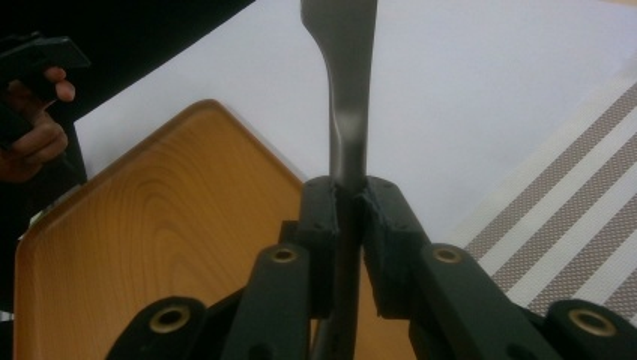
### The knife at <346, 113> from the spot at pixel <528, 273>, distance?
approx. 0.175 m

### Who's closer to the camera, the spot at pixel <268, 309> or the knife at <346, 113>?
the spot at pixel <268, 309>

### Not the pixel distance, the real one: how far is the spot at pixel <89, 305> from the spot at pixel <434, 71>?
approx. 0.377 m

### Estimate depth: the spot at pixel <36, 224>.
approx. 0.356 m

